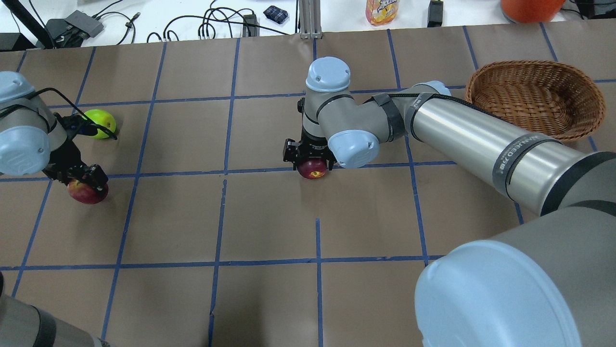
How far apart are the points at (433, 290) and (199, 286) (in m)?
0.657
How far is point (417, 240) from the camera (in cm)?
79.7
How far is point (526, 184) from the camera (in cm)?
34.1
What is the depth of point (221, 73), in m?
1.036
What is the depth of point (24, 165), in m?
0.546
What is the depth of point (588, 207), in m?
0.245
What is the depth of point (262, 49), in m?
1.061
